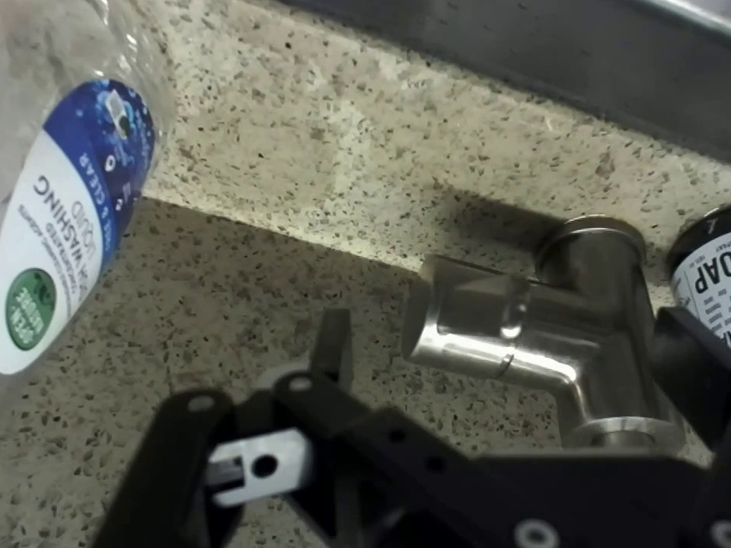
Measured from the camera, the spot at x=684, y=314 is 15 cm away.
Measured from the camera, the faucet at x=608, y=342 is 23 cm away.
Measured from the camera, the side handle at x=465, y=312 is 22 cm away.
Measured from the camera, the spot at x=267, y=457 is 11 cm away.
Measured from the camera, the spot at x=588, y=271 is 26 cm away.
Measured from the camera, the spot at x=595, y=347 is 23 cm away.
